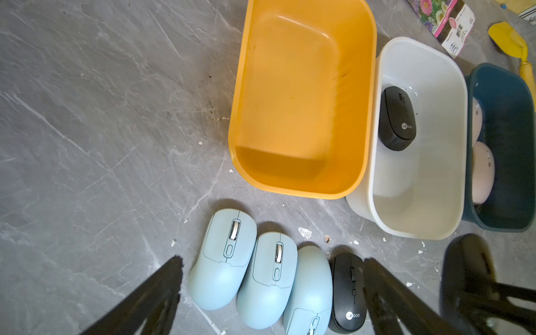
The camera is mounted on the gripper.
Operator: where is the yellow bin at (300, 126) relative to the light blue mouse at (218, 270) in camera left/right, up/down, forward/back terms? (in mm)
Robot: Right 98 millimetres, up 154 millimetres and forward 73 millimetres
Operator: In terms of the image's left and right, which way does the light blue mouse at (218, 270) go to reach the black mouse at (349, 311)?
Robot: Right
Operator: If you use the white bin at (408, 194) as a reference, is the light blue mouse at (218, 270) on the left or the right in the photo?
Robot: Left
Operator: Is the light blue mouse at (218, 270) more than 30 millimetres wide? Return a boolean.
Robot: True
